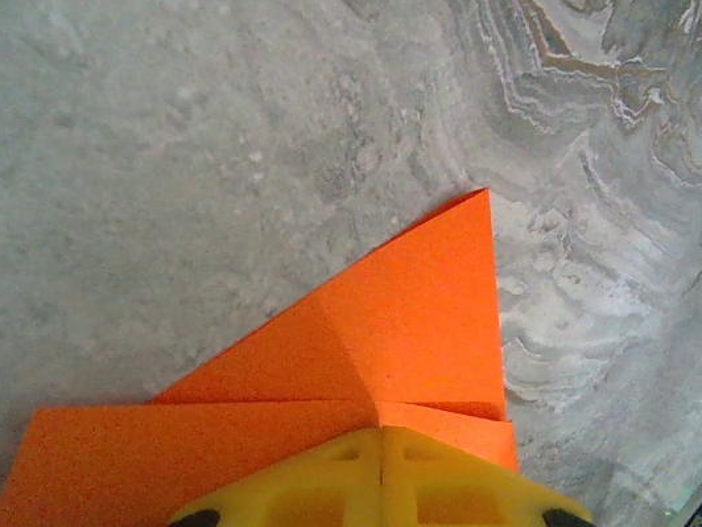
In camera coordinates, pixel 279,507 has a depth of 7.0 cm.
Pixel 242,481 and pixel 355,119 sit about 5.2 cm from each other.
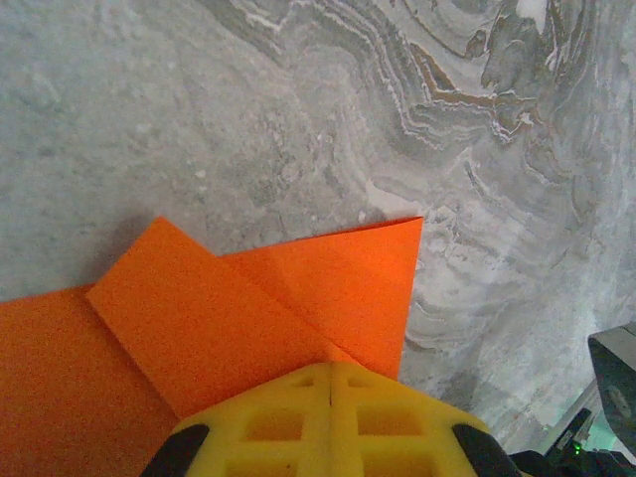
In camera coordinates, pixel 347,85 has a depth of 7.6 cm.
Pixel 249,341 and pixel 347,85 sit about 5.3 cm from each other.
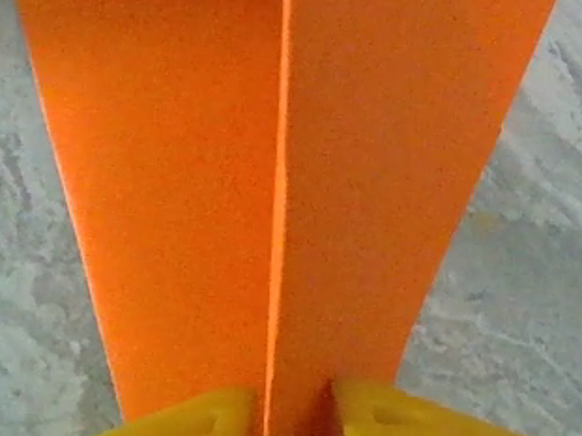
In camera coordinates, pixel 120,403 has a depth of 10.2 cm.
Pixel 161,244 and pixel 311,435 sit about 3.3 cm from each other.
